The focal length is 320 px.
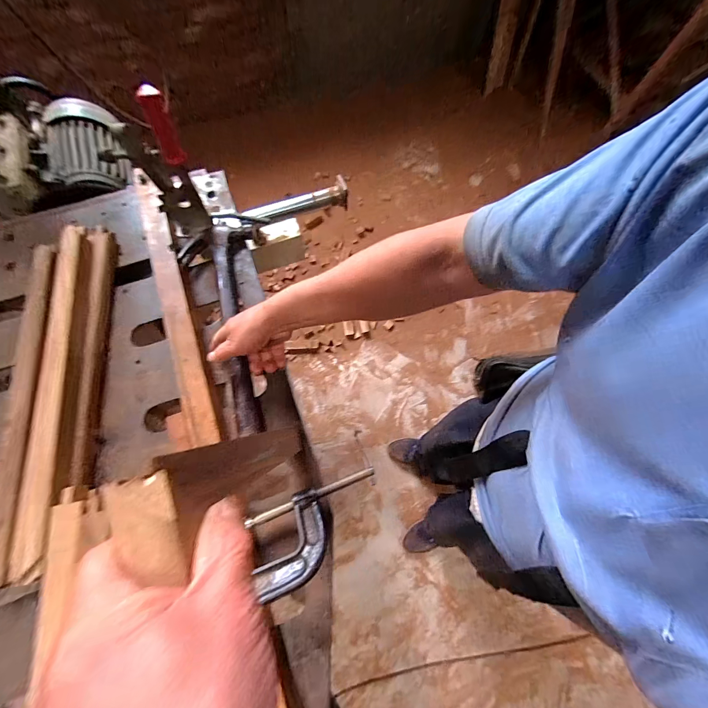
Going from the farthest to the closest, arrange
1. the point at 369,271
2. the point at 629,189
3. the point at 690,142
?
the point at 369,271 > the point at 629,189 > the point at 690,142

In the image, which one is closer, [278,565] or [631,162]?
[631,162]

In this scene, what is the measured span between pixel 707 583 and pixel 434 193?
186.8 cm

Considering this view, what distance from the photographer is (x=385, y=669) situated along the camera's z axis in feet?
3.388

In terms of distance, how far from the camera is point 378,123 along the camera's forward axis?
1616mm

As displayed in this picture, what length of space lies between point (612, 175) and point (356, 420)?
1.184 m

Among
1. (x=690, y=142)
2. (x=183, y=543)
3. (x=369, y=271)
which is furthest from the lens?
(x=369, y=271)

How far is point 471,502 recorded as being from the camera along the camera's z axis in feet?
1.479

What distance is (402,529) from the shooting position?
3.853 feet

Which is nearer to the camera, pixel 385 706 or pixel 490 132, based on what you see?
pixel 385 706

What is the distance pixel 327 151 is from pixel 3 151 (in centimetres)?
137.0

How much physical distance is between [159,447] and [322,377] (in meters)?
0.913

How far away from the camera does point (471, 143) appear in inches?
64.71

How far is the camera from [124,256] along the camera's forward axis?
23.26 inches

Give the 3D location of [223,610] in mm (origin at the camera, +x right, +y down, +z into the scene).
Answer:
(-51, 100, 124)

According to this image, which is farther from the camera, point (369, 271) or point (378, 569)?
point (378, 569)

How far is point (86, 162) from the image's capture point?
2.446 feet

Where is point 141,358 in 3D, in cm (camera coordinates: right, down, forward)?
(-34.7, 0.8, 51.9)

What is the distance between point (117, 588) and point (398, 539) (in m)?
1.221

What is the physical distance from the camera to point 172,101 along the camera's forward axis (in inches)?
60.45

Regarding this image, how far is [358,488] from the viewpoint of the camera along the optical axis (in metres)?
1.210

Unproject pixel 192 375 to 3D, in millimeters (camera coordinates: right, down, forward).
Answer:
(-239, 32, 470)

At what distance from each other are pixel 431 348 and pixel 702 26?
5.833 ft
